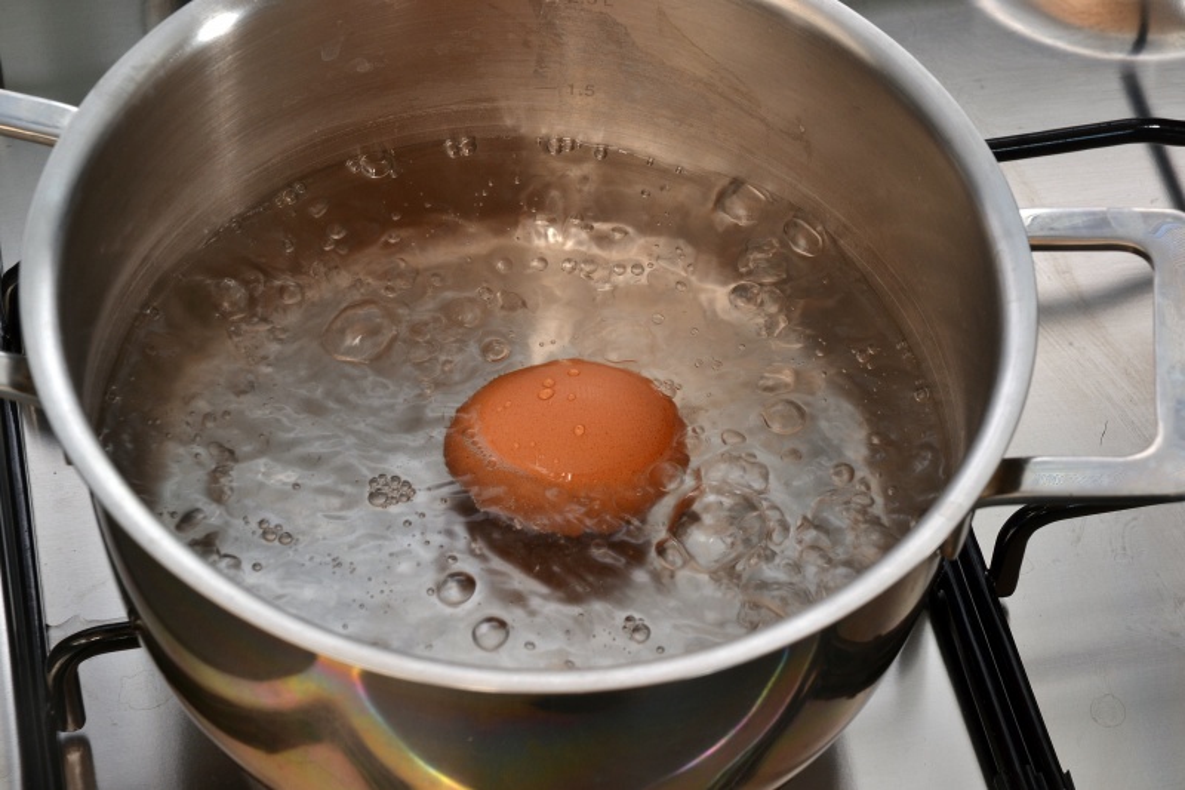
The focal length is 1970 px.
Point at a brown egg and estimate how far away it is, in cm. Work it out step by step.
Pixel: (566, 445)
Edges: (445, 448), (685, 445)
Apparent span = √((685 − 445)² + (448 − 445)²) = 240 px
Actual span ≈ 5.3 cm
Depth = focal length × actual span ÷ apparent span = 1970 × 5.3 ÷ 240 = 43.5 cm
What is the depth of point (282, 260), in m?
0.483
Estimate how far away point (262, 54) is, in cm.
45.3
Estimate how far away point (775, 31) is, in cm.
45.7
